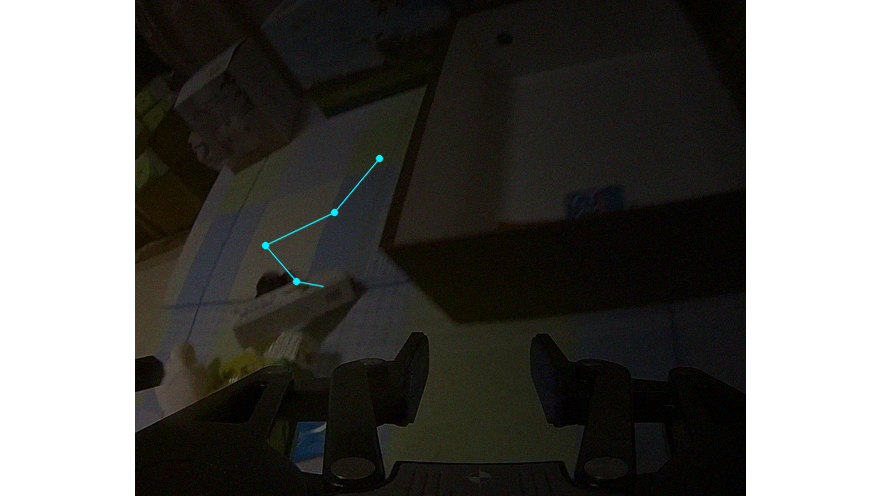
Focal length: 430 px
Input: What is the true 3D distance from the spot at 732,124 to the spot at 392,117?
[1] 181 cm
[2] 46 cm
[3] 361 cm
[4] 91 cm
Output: 2
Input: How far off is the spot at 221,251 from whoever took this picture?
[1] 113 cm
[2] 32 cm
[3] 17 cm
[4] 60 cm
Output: 4
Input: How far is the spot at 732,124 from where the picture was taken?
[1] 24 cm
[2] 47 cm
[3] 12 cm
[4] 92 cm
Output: 1
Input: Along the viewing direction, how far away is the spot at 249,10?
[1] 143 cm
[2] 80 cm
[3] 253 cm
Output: 1
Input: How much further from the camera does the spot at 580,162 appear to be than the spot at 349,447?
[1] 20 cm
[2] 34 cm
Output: 2
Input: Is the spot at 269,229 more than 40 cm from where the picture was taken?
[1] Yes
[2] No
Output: 1
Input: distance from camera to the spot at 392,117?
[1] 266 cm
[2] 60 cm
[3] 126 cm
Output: 2
